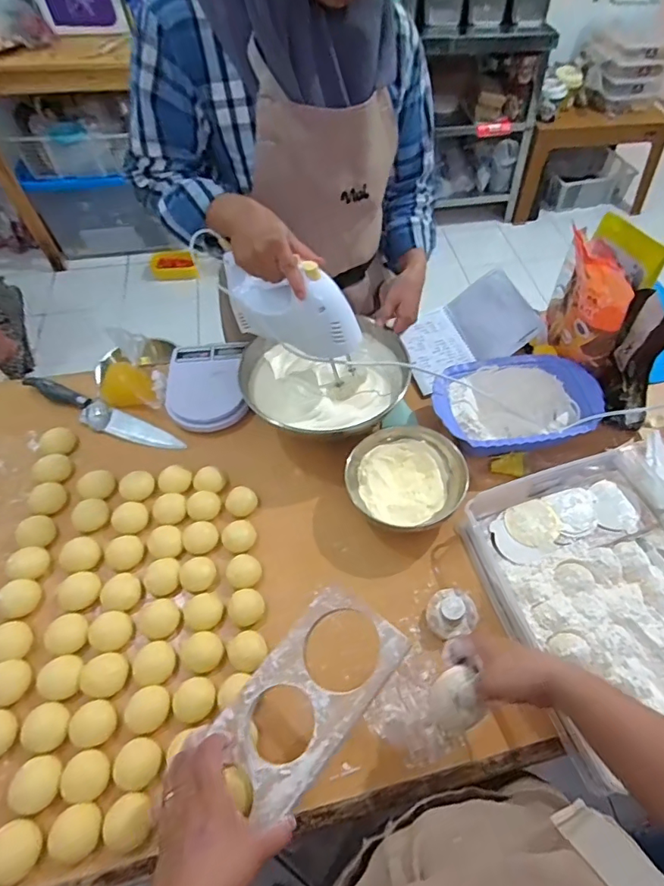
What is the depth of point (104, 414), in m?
0.797
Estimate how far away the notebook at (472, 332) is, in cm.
93.0
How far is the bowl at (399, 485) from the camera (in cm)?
72.6
